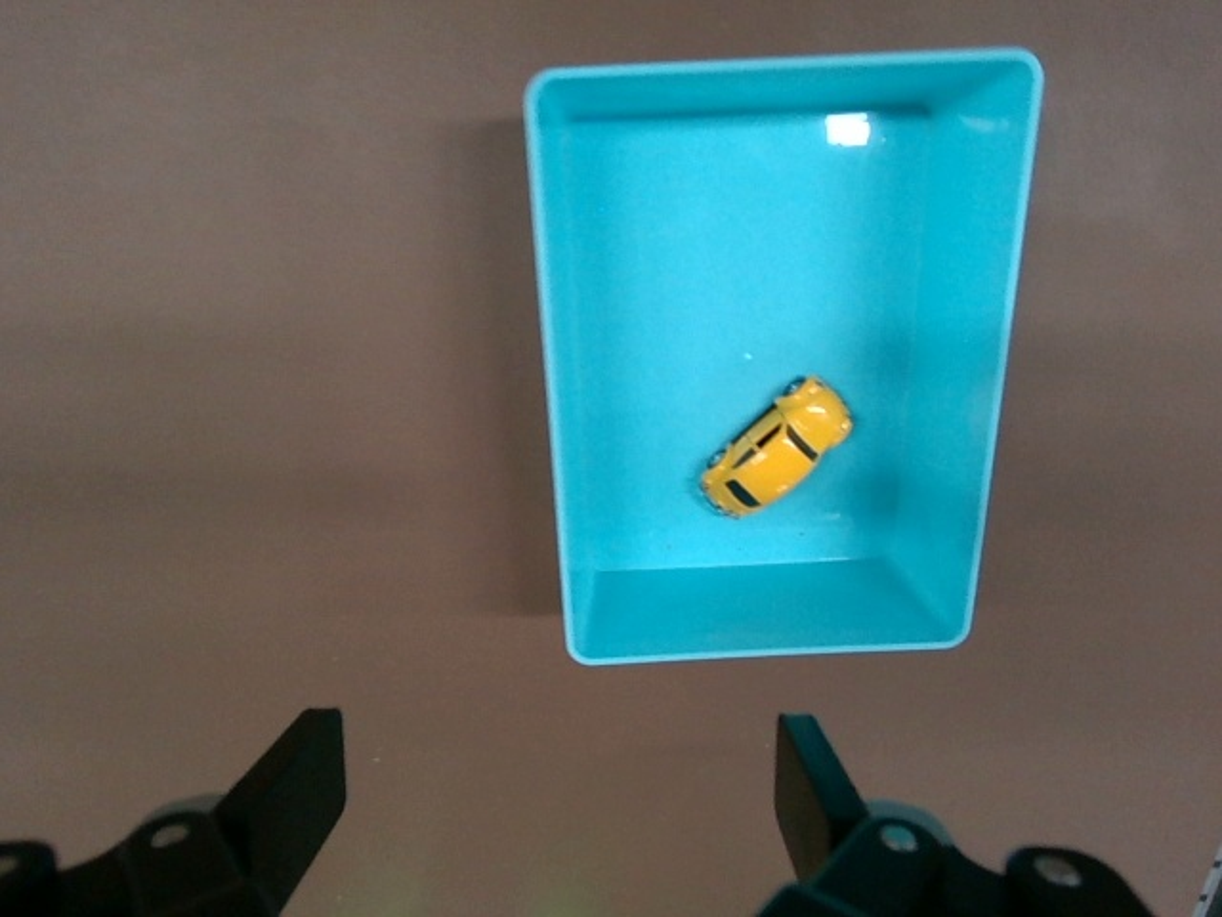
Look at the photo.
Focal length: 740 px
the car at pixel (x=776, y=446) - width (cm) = 4.8
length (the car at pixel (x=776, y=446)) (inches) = 4.3
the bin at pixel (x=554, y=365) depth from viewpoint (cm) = 38.3
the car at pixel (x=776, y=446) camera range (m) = 0.469
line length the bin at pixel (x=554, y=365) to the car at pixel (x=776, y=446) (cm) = 16.4
